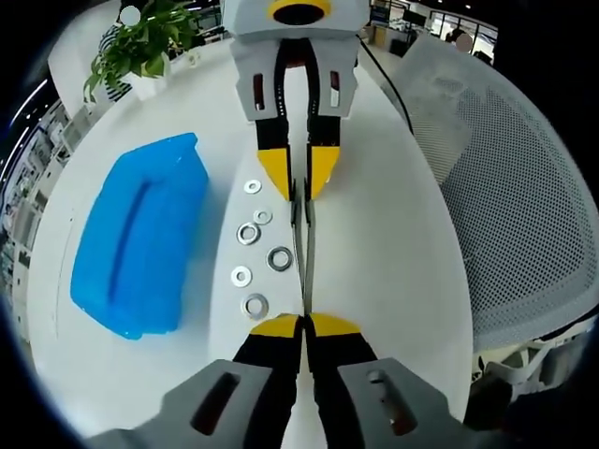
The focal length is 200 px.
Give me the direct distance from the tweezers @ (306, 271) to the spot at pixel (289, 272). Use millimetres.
roughly 12 mm
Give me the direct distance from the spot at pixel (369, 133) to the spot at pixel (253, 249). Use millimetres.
roughly 188 mm
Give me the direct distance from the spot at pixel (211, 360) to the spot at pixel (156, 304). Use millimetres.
roughly 55 mm
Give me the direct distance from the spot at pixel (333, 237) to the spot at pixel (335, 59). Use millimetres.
roughly 131 mm
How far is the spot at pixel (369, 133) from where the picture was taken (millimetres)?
Looks like 213 mm.
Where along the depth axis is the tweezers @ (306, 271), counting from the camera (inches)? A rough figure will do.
Depth: 5 in.
